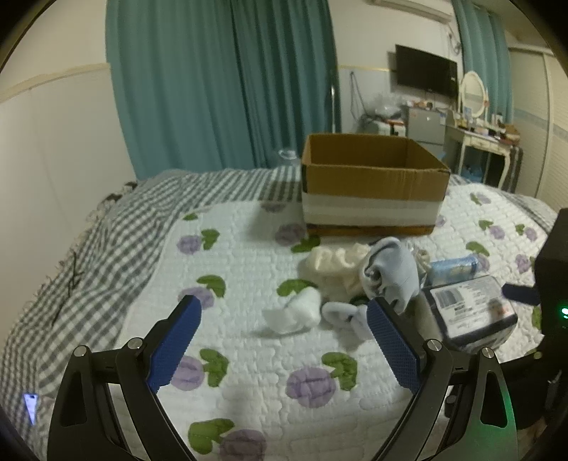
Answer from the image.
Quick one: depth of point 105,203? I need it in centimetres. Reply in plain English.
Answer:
In this image, the depth of point 105,203 is roughly 47.4 cm.
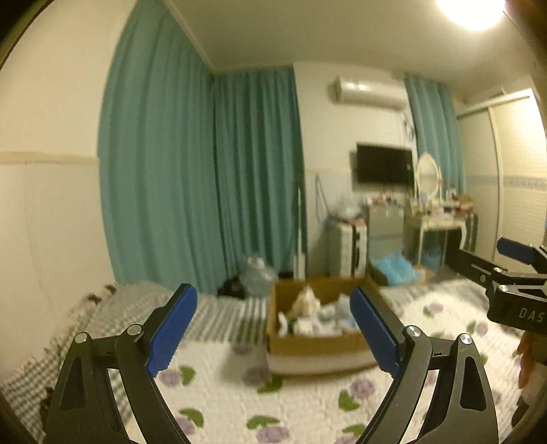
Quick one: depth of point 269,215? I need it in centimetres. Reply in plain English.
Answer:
In this image, the depth of point 269,215 is roughly 217.9 cm.
